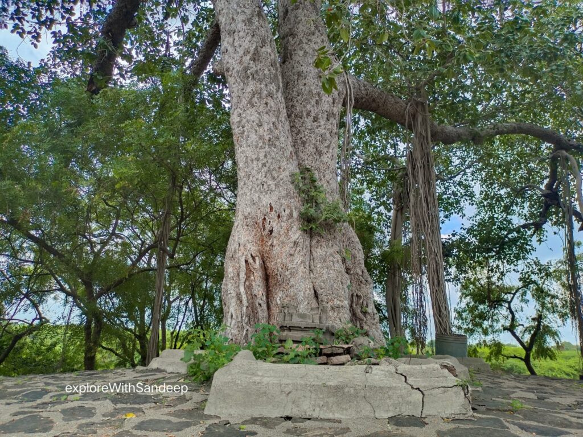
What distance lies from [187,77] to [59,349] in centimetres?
515

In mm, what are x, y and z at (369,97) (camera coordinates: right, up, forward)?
(1051, 1625, 5977)

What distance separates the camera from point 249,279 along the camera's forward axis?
3.84 meters

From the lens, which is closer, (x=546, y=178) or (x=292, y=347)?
(x=292, y=347)

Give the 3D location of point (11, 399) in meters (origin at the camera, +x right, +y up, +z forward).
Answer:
(-1.88, -1.21, 2.98)

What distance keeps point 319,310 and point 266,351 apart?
2.35 feet

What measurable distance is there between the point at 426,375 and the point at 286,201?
2.02 meters

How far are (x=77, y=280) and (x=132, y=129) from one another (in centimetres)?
321

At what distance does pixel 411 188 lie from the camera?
225 inches

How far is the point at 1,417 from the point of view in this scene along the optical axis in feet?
8.23

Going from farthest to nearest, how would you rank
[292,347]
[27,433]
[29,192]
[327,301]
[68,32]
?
[68,32]
[29,192]
[327,301]
[292,347]
[27,433]

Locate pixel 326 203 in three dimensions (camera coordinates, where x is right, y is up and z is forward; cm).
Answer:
(33, 14, 417)

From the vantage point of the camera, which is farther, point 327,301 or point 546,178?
point 546,178

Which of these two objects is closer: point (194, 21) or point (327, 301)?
point (327, 301)

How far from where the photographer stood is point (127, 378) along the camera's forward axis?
356cm

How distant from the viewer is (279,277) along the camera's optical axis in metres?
3.90

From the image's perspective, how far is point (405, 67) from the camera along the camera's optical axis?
6137mm

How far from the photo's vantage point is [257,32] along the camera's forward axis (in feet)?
14.8

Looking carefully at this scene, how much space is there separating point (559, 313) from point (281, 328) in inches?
258

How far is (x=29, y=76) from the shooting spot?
22.2 ft

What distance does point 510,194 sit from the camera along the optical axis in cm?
837

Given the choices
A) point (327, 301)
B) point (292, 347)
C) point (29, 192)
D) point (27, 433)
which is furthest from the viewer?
point (29, 192)

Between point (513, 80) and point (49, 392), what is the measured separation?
241 inches
